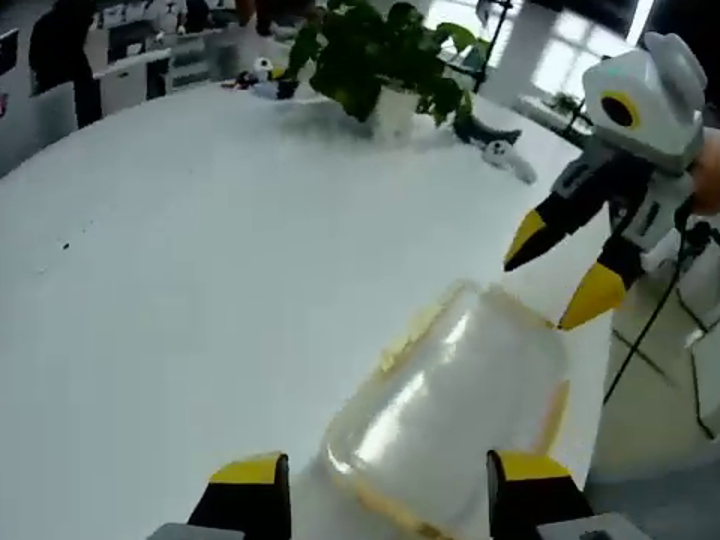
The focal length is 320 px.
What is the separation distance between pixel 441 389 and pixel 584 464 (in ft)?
0.535

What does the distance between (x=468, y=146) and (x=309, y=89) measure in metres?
0.436

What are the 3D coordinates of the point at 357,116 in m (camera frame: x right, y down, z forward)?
(-0.010, -0.299, 0.567)

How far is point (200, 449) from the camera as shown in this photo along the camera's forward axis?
17.6 cm

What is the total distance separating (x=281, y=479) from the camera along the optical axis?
8.1 cm

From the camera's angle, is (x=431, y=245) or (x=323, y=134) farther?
(x=323, y=134)

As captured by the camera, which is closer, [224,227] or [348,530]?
[348,530]

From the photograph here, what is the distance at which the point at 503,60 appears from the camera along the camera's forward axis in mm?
3584

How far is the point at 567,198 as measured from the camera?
0.615 feet

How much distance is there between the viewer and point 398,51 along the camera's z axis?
0.463 m

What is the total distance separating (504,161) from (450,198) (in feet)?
0.895

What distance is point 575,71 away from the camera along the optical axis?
304.2 centimetres

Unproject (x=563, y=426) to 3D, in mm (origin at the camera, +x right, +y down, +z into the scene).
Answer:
(188, 142, 225)

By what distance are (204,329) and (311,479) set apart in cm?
15.0

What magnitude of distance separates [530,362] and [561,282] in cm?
17.4

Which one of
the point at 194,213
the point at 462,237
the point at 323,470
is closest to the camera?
the point at 323,470

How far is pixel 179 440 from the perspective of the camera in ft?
0.579

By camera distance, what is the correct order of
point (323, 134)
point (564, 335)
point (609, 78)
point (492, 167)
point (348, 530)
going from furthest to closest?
point (492, 167), point (323, 134), point (564, 335), point (348, 530), point (609, 78)

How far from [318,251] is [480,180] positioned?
382mm

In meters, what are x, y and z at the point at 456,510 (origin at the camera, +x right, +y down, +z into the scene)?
(0.065, 0.168, 0.168)

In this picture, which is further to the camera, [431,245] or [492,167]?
[492,167]

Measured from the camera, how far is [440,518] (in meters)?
0.164

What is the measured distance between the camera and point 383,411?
0.724 ft
